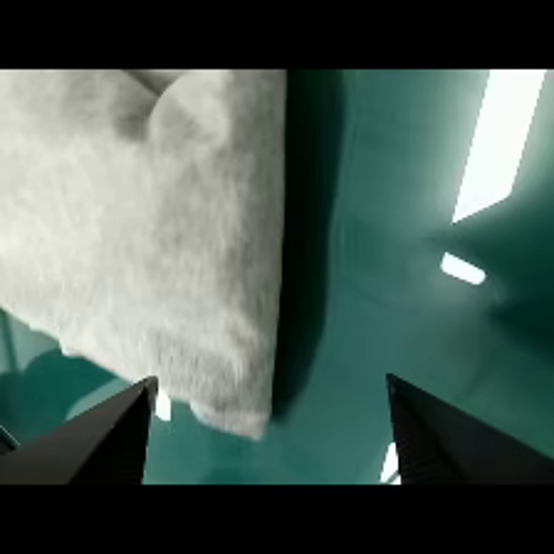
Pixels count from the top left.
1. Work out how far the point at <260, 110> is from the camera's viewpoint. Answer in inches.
approximately 6.1 inches
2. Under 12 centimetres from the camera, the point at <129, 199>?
no
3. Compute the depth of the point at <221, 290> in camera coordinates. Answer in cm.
approximately 18.2 centimetres
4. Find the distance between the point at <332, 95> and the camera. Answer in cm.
approximately 16.7 centimetres
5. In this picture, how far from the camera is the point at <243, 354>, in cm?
approximately 19.3 centimetres
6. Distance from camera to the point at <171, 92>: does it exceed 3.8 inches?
yes
